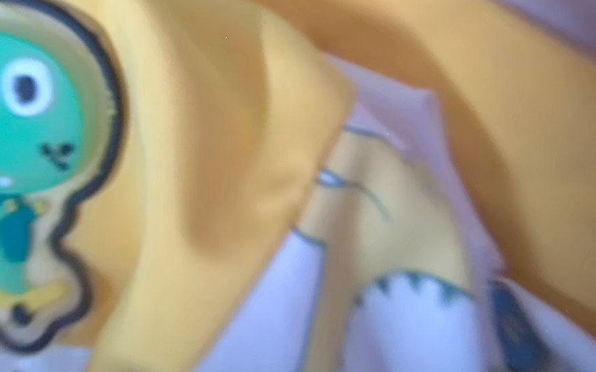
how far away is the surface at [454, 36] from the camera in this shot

105 mm.

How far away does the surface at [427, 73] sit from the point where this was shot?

107 mm.

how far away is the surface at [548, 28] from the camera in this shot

107 mm.

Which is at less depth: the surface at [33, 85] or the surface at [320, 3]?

The surface at [33, 85].

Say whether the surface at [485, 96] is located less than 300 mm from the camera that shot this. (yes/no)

Yes.

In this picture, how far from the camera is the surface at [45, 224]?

72 mm.

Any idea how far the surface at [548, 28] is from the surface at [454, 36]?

17 mm.

